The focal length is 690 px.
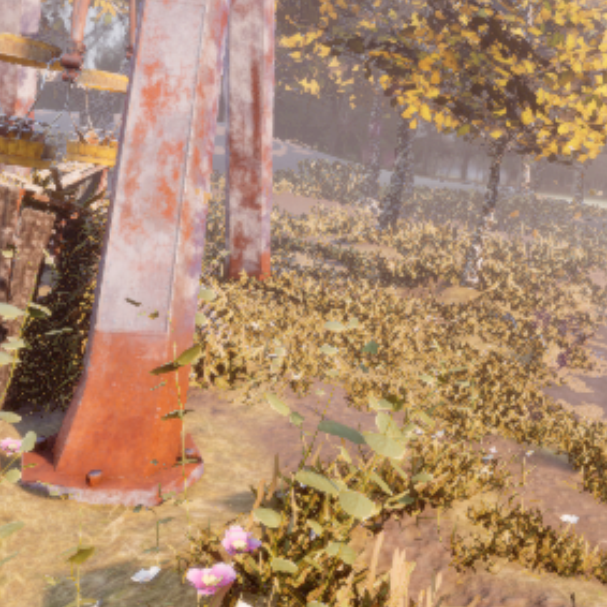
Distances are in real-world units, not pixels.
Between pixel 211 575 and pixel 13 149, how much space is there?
11374mm

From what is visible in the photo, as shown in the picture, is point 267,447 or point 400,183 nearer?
point 267,447

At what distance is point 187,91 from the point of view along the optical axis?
488 inches

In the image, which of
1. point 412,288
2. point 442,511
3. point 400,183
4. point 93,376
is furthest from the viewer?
point 400,183

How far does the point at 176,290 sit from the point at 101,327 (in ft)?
3.99

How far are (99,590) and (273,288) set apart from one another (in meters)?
17.4

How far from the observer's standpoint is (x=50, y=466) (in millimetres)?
11388

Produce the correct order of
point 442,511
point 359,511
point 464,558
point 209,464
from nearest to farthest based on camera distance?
point 359,511 < point 464,558 < point 442,511 < point 209,464

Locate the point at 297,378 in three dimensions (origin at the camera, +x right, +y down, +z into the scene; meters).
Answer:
(0.00, 1.59, 15.79)

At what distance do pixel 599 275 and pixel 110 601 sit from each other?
39.0m

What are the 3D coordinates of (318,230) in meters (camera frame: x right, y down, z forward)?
(1.29, -5.05, 47.02)

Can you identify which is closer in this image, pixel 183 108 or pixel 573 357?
pixel 183 108

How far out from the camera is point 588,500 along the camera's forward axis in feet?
38.2

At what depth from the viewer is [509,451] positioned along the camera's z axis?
12961 millimetres

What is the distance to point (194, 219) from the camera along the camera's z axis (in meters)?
12.4

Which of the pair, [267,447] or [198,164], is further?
[267,447]

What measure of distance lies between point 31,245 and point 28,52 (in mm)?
4986

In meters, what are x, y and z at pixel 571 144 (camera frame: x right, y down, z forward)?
(12.14, -7.18, 28.87)

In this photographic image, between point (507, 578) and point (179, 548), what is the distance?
13.9 feet

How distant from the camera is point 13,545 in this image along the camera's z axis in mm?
9799

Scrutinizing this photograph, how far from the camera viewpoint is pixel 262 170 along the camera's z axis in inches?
940

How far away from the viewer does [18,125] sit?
1535 cm

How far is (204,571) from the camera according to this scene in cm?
681
